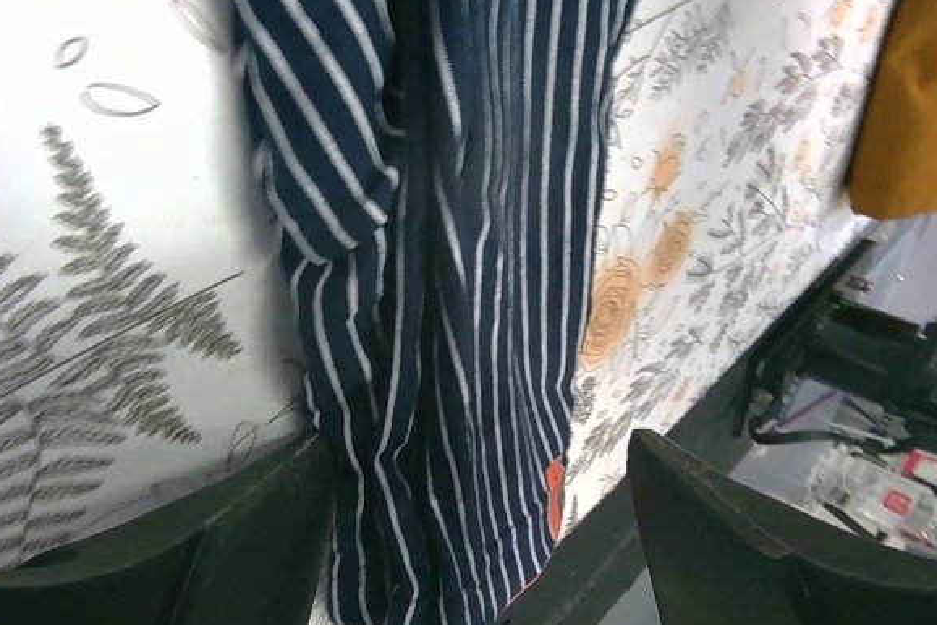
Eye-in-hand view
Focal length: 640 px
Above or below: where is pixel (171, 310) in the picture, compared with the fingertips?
above

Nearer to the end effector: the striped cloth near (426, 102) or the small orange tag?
the small orange tag

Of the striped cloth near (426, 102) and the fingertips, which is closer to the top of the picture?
the striped cloth near (426, 102)

